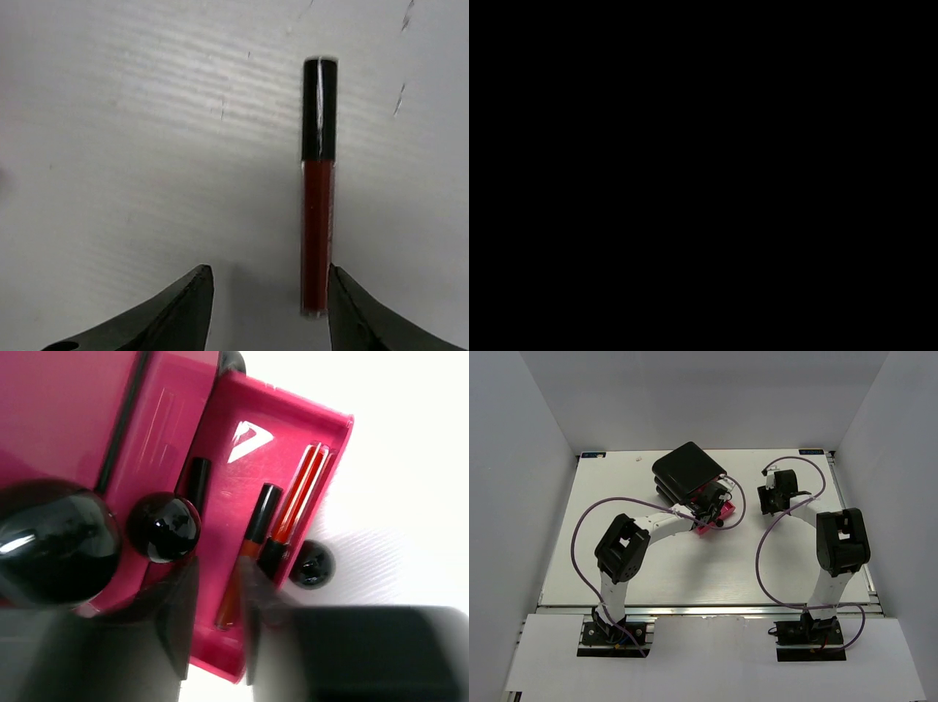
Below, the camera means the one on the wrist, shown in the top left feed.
Prompt: How much is the width of the loose tube at 317,184, in metres? Reply in plain English.
Response: That'd be about 0.013 m.

Prompt: How far does the loose tube at 317,184 extend at its longest, in metres? Reply in plain English.
Response: I make the loose tube at 317,184 about 0.103 m.

Prompt: Estimate the distance that separates the white tabletop at 111,112 and the loose tube at 317,184. Report lengths in metres. Reply in plain English.
Response: Best guess: 0.088 m.

